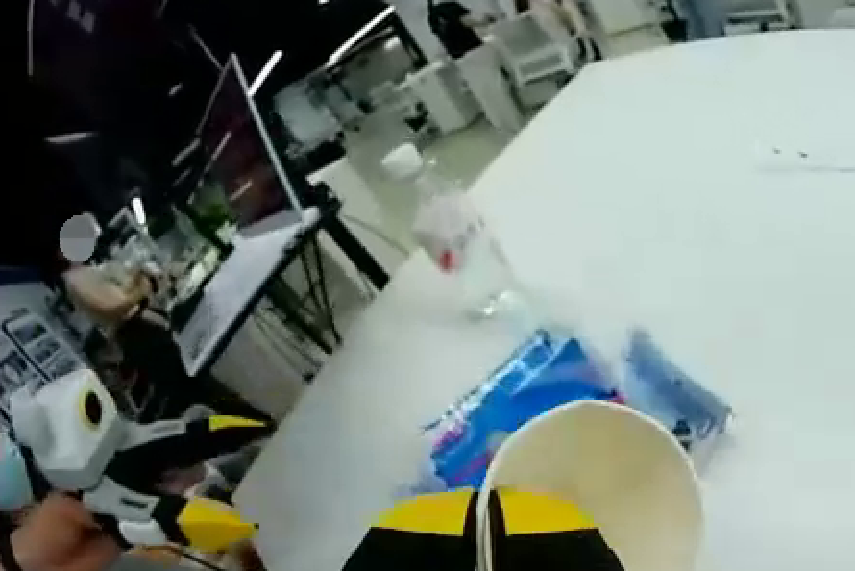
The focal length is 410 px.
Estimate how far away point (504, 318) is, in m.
0.389
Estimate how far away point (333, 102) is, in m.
4.465
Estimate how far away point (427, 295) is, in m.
0.494
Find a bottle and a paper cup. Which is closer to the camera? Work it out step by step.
Bottle: pixel (448, 227), depth ≈ 34.1 cm
Paper cup: pixel (606, 458), depth ≈ 11.7 cm
Depths: 11.7 < 34.1
Answer: paper cup
